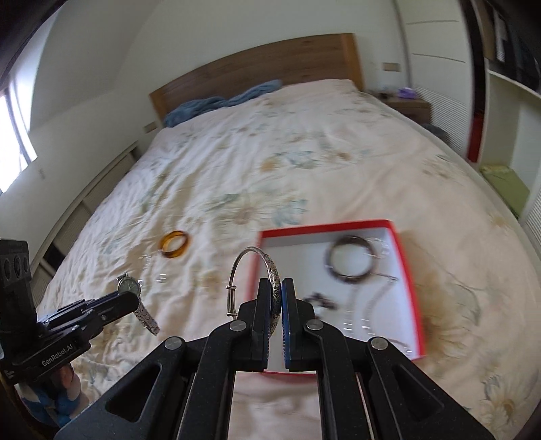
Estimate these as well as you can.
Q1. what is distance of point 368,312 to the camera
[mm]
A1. Maybe 237 mm.

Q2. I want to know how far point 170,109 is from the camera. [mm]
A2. 1529 mm or so.

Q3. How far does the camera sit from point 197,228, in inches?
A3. Depth: 18 in.

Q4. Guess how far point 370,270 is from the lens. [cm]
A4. 27 cm, roughly.

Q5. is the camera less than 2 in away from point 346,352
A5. No

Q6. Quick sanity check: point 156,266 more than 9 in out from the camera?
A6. Yes

